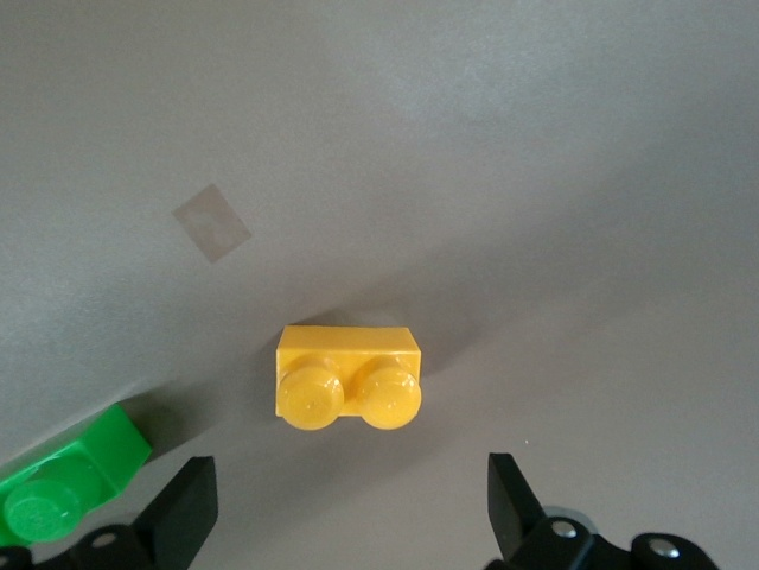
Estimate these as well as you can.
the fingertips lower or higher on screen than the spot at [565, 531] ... higher
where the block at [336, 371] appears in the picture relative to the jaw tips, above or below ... above
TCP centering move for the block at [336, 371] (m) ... 0.009 to the left, 0.026 up
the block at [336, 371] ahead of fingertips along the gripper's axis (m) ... 0.031
